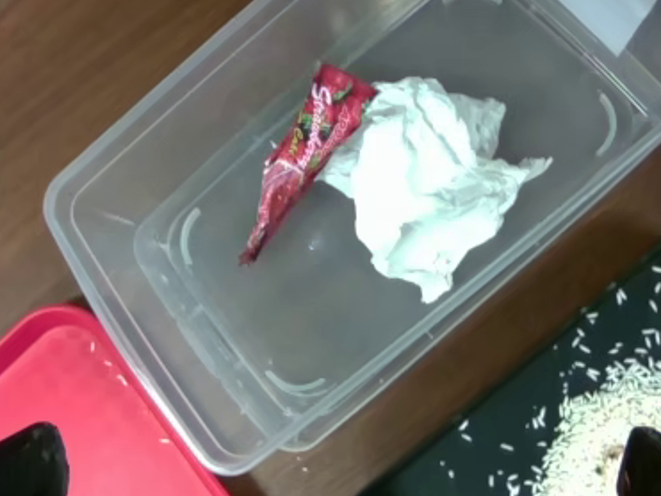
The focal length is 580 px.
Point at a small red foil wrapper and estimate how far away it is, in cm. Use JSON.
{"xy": [330, 118], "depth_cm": 35.7}
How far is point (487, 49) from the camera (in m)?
0.380
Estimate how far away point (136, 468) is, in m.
0.376
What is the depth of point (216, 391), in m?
0.371
